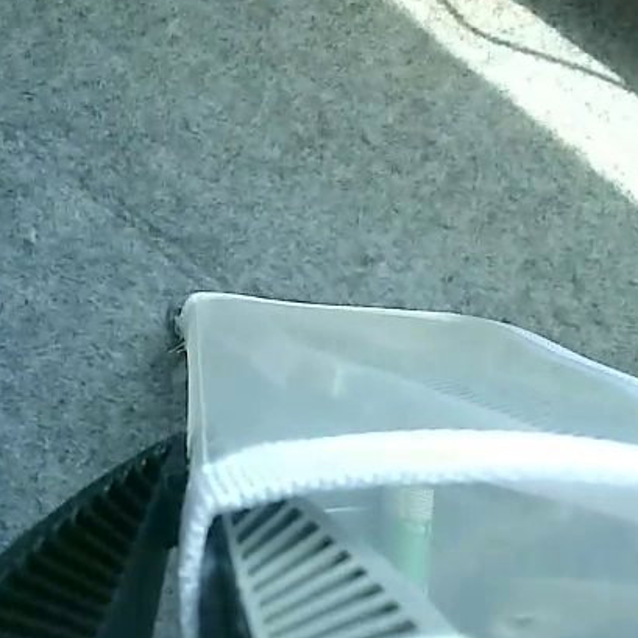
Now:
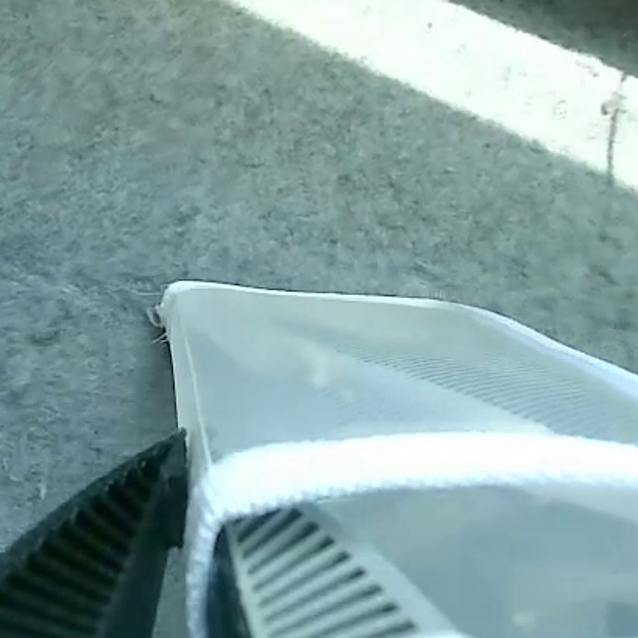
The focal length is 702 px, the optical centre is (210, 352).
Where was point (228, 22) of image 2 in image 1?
[457, 82]
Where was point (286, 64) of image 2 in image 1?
[503, 137]
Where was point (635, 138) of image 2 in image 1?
out of view
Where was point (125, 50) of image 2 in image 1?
[351, 84]
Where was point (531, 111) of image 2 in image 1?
out of view
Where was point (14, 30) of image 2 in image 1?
[251, 37]
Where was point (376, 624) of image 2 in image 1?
on the gripper
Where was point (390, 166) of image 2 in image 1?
[580, 263]
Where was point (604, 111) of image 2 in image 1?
out of view
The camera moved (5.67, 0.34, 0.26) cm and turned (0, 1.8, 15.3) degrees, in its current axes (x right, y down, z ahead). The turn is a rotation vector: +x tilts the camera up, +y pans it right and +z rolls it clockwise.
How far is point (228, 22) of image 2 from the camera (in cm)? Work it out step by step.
Match in image 1: (457, 82)
Lens distortion: small
Corrected for the turn = (457, 82) rotated by (0, -1.8, -15.3) degrees = (354, 32)
Parallax in x = 354 - 228 = 126 px
Pixels from centre = 354 - 210 = 144 px
Depth = (focal length * move right - pixels from centre * move ahead) / parallax = (702 * 5.67 - 144 * 0.26) / 126 = (3980.34 - 37.44) / 126 = 3942.9 / 126 = 31.3 cm
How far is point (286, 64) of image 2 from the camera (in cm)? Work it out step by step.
Match in image 1: (503, 137)
Lens distortion: small
Corrected for the turn = (503, 137) rotated by (0, -1.8, -15.3) degrees = (412, 73)
Parallax in x = 412 - 286 = 126 px
Pixels from centre = 412 - 210 = 202 px
Depth = (focal length * move right - pixels from centre * move ahead) / parallax = (702 * 5.67 - 202 * 0.26) / 126 = (3980.34 - 52.52) / 126 = 3927.82 / 126 = 31.2 cm
